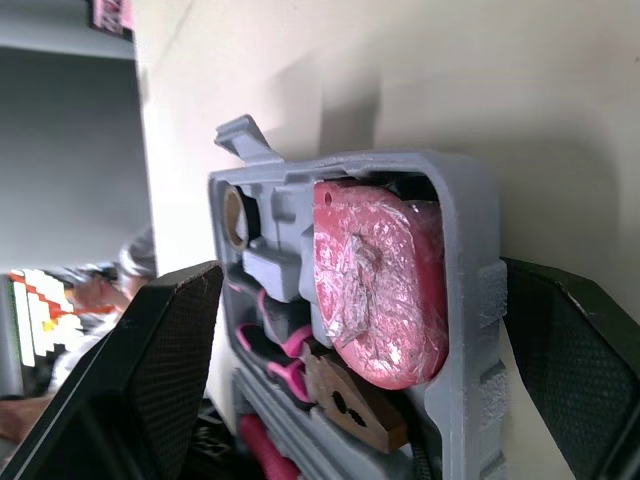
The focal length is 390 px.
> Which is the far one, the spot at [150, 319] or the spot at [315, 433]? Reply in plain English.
The spot at [315, 433] sits farther back.
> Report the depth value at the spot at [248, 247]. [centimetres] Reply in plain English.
Roughly 20.7 cm.
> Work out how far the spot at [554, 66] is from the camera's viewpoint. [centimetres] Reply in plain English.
Close to 7.7 cm.
